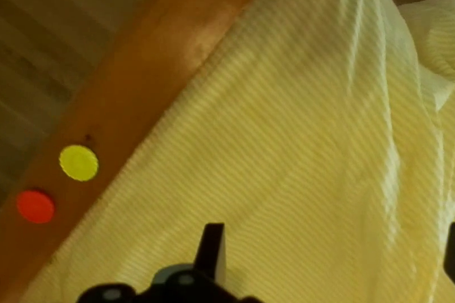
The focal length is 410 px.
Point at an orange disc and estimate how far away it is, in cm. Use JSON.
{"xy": [34, 203], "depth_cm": 38.2}
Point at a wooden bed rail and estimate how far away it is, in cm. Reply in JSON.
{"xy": [169, 37], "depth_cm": 32.1}
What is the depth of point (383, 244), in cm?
46.4
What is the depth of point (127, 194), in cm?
50.2
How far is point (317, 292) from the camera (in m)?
0.563
